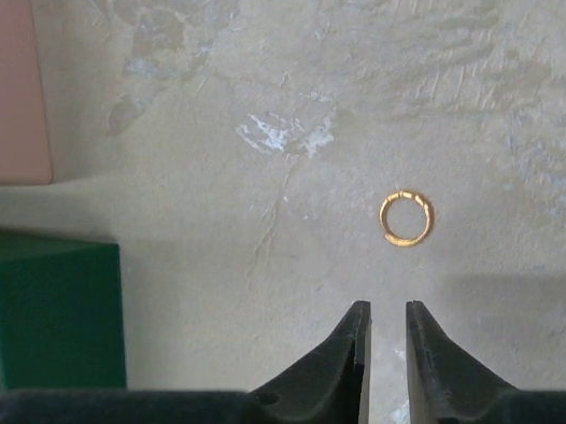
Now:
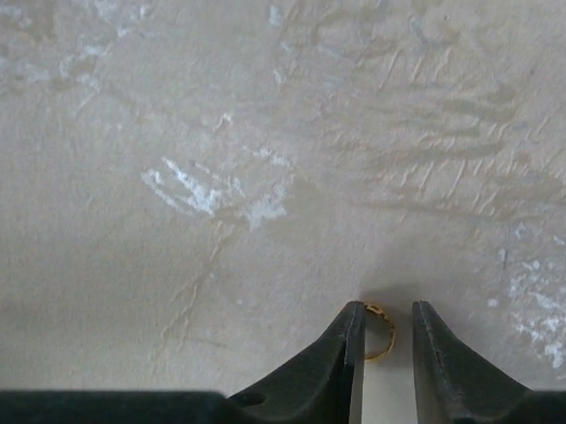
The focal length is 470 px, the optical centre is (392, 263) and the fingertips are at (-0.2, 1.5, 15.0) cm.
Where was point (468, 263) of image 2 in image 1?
[480, 154]
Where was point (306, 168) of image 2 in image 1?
[344, 100]
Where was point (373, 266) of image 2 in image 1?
[402, 170]
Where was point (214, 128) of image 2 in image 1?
[280, 84]
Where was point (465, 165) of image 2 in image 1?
[464, 70]
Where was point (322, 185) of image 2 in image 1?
[357, 111]
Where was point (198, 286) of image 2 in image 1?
[276, 209]
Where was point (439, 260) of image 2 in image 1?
[455, 156]
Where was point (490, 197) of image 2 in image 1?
[489, 93]
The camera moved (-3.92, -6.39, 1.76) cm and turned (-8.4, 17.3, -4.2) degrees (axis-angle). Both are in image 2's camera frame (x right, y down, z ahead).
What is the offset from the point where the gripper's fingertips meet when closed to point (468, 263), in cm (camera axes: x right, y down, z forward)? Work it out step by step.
In image 1: (480, 154)
Lens distortion: small
With the camera's turn undone = (480, 154) rotated by (8.4, -17.3, 4.2) degrees = (348, 82)
Shift in y = 82 - 263 = -181 px
Pixels from centre = 82 - 263 = -181 px
Depth = (focal length · move down - pixels from centre · move ahead) / shift = (470 · (-6.39) - (-181) · 1.76) / (-181) = (-3003.3 - (-318.56)) / (-181) = -2684.74 / (-181) = 14.8 cm
Right of the camera = (x - centre x) · depth / focal length = (468 - 392) · 14.8 / 470 = 2.4 cm
Down from the camera = (y - centre y) · depth / focal length = (263 - 263) · 14.8 / 470 = 0.0 cm
From the fingertips = (right, down, depth) - fingertips = (2.4, 0.0, 14.8) - (-0.2, 1.5, 15.0) = (2.6, -1.5, -0.2) cm
If I closed now, would that point be between the fingertips? maybe
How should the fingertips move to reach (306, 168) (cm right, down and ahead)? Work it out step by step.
In image 1: (344, 100)
Lens distortion: small
With the camera's turn undone = (344, 100) rotated by (8.4, -17.3, 4.2) degrees = (199, -9)
Shift in y = -9 - 168 = -177 px
Pixels from centre = -9 - 263 = -272 px
Depth = (focal length · move down - pixels from centre · move ahead) / shift = (470 · (-6.39) - (-272) · 1.76) / (-177) = (-3003.3 - (-478.72)) / (-177) = -2524.58 / (-177) = 14.3 cm
Right of the camera = (x - centre x) · depth / focal length = (306 - 392) · 14.3 / 470 = -2.6 cm
Down from the camera = (y - centre y) · depth / focal length = (168 - 263) · 14.3 / 470 = -2.9 cm
From the fingertips = (right, down, depth) - fingertips = (-2.6, -2.9, 14.3) - (-0.2, 1.5, 15.0) = (-2.4, -4.4, -0.7) cm
If I closed now, would that point be between the fingertips? no
